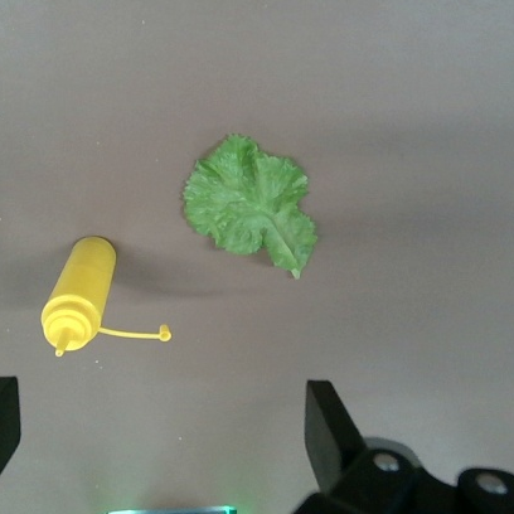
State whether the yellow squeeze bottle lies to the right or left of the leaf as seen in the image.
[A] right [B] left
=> B
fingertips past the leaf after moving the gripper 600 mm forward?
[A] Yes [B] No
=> A
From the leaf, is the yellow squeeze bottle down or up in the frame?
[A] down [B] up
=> A
